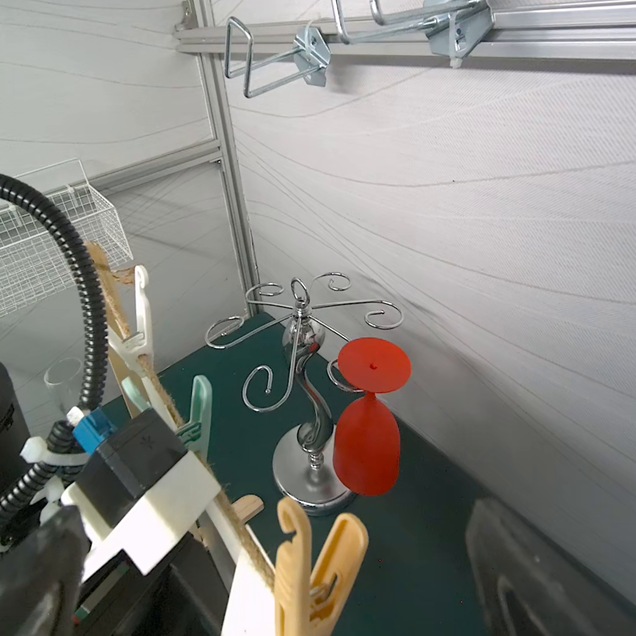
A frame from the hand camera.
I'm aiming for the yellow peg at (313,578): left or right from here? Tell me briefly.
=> That's right.
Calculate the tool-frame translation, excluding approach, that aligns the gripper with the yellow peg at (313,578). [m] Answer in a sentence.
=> It's 0.014 m right and 0.067 m down in the gripper's frame.
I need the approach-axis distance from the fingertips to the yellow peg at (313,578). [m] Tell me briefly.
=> 0.030 m from the fingertips.
